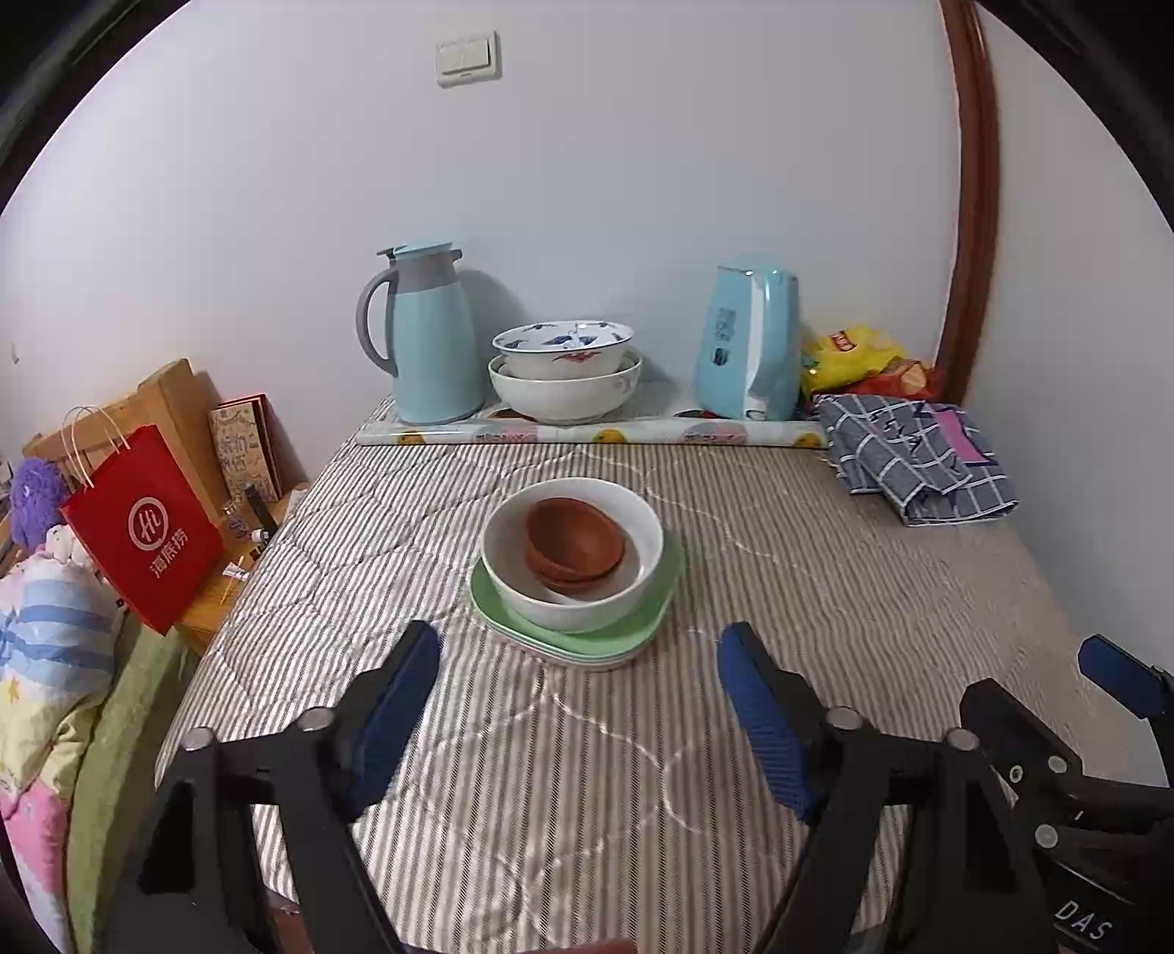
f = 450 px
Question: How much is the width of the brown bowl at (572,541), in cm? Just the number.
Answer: 7.0

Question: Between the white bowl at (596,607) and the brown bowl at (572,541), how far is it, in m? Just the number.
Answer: 0.074

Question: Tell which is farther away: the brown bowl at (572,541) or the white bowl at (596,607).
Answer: brown bowl

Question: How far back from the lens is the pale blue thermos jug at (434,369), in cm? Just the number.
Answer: 53.6

